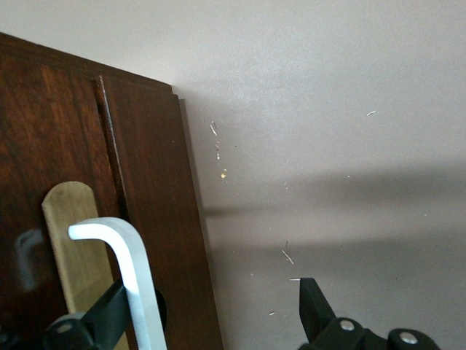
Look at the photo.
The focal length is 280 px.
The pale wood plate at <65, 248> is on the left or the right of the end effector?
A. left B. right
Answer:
A
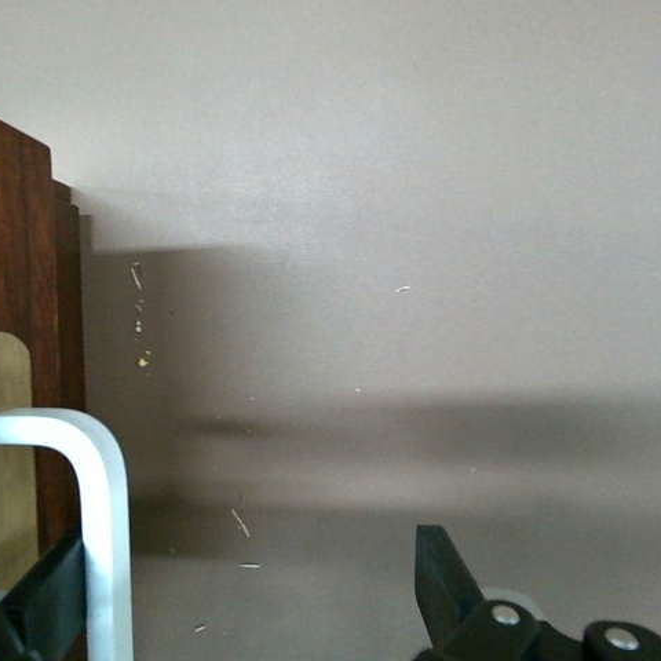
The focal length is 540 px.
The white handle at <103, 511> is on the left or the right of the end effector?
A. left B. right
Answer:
A
